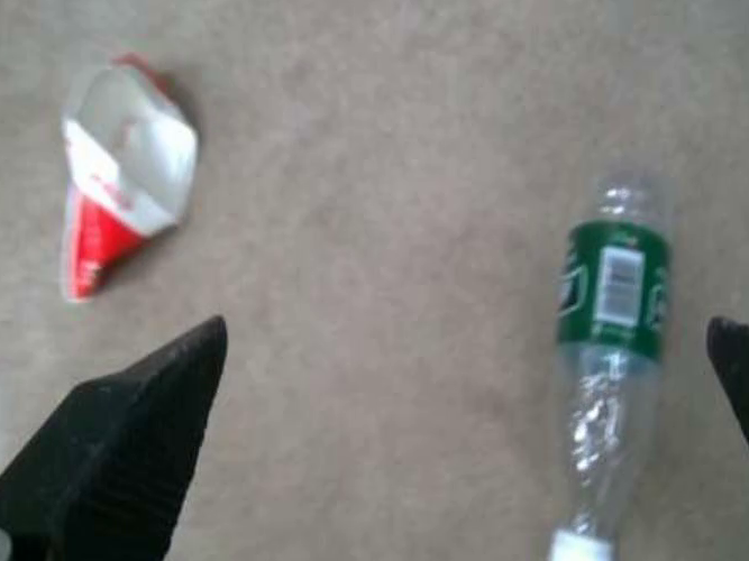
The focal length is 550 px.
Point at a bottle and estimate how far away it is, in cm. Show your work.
Location: (605, 375)
Edges: (563, 378), (659, 389)
Size in pixels = sqrt((659 - 563)**2 + (389 - 378)**2) = 97 px
Real size ~ 5.1 cm
Distance from the camera = focal length * real size / size in pixels = 550 * 5.1 / 97 = 28.9 cm
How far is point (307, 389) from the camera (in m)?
0.395
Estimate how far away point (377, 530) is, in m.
0.356
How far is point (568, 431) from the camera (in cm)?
30.0
